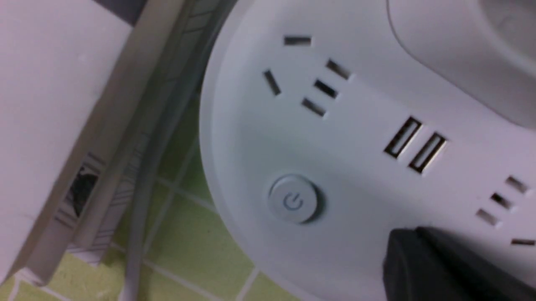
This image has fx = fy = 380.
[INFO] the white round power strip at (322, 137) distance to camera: 113 millimetres
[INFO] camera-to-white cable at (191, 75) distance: 143 millimetres
